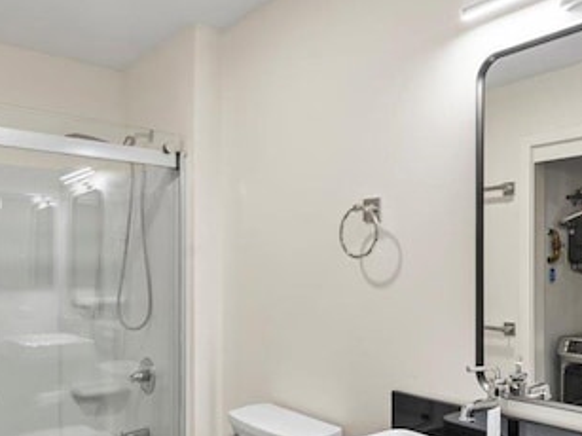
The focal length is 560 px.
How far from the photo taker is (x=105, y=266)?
2.49 m

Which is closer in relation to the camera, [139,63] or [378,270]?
[378,270]

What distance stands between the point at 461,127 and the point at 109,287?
5.44ft

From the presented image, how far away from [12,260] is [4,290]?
127 millimetres

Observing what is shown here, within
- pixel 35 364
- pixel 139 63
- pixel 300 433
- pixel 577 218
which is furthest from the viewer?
pixel 139 63

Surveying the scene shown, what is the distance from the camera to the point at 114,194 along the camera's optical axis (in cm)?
253

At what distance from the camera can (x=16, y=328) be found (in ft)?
7.32

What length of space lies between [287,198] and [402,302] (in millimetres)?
722

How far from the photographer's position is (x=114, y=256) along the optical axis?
8.26 ft

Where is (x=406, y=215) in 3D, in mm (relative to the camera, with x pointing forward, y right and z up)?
(1748, 364, 3)

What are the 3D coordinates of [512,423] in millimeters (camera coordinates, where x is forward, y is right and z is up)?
(1359, 569, -528)

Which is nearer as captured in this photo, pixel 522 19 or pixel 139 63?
pixel 522 19

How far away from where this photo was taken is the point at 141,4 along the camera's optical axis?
8.29 ft

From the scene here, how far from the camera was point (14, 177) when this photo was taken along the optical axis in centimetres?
229

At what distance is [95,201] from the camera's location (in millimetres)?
2472

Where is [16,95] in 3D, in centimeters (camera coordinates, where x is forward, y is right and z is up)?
(302, -138, 60)

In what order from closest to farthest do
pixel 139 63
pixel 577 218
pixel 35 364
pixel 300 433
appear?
pixel 577 218, pixel 300 433, pixel 35 364, pixel 139 63

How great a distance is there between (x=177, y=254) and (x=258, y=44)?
3.26ft

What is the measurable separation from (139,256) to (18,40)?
50.7 inches

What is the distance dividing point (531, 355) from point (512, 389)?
0.33 feet

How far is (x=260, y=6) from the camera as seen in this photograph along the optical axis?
8.14 feet

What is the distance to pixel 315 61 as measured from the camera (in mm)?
2160

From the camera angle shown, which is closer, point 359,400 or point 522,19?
point 522,19
